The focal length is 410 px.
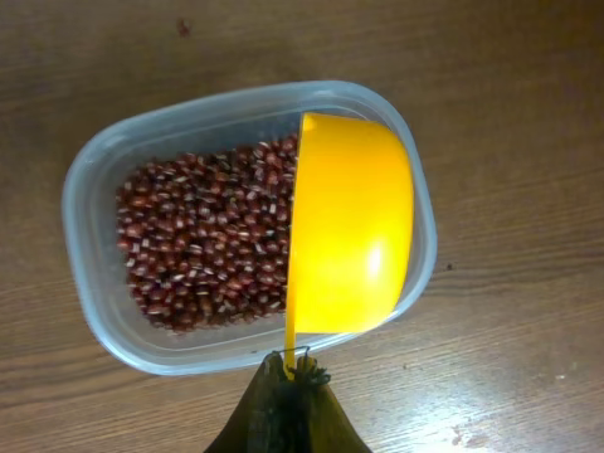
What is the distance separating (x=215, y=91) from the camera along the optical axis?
10.21 inches

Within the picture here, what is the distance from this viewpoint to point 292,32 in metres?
0.268

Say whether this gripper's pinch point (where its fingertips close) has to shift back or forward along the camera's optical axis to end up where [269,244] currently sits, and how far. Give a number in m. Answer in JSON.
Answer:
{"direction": "forward", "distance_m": 0.116}

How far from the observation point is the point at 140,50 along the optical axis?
25.5 centimetres

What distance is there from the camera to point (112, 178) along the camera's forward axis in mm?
189

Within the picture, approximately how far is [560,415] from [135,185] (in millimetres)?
302

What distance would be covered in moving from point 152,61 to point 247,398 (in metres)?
0.244

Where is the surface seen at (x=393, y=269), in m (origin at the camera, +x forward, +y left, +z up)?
(0.099, -0.022, -0.010)

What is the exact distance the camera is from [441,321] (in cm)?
26.6

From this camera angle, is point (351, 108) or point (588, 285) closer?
point (351, 108)

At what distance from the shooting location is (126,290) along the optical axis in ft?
0.641

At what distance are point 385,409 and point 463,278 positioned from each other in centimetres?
9.8

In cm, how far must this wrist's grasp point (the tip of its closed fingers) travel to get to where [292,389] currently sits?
1.9

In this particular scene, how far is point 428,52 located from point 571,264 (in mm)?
174

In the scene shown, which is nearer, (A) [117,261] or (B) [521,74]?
(A) [117,261]

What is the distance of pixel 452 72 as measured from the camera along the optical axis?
278 mm

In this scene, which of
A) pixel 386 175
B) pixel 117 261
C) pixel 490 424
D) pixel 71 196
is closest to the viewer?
pixel 386 175

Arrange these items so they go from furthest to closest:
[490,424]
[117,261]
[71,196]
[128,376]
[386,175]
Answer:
[490,424] > [128,376] > [117,261] > [71,196] > [386,175]

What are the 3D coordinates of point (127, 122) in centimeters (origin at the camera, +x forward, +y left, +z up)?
(17.8, 7.7, 4.6)

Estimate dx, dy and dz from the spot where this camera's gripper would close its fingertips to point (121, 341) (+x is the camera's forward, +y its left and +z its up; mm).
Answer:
(77, 75, -14)

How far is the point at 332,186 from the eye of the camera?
0.094 meters

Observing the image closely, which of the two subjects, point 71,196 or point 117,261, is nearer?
point 71,196

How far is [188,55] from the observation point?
259 mm

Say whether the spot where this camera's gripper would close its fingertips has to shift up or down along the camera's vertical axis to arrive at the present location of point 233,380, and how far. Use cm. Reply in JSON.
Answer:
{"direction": "down", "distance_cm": 6.0}

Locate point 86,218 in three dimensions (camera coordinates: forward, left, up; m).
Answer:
(0.176, 0.094, 0.004)

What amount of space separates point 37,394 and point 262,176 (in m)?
0.185

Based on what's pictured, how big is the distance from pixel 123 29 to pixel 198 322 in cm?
19.0
